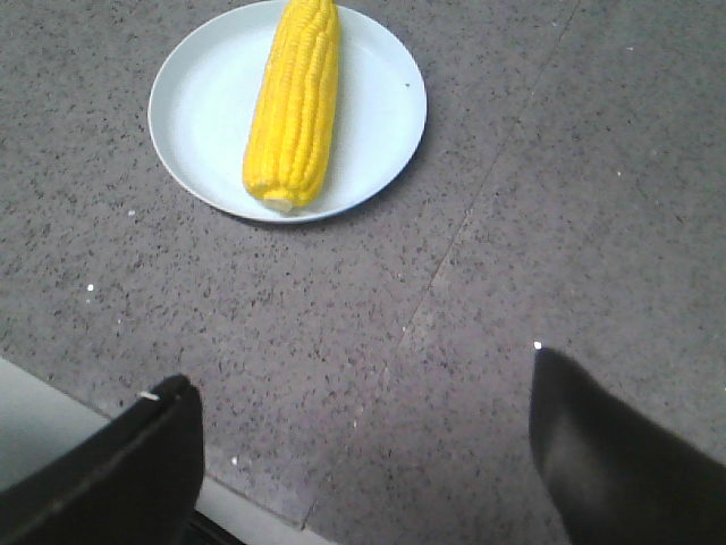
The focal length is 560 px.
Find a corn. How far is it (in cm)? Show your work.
Pixel: (293, 102)
Edge pixels: (260, 94), (335, 112)
Apparent span = √((335 − 260)² + (112 − 94)²) = 77 px
Physical span ≈ 4.9 cm
Distance from the camera = focal length × physical span / apparent span = 560 × 4.9 / 77 = 35.6 cm
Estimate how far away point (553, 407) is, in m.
0.106
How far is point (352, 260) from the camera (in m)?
0.353
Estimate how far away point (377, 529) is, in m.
0.291
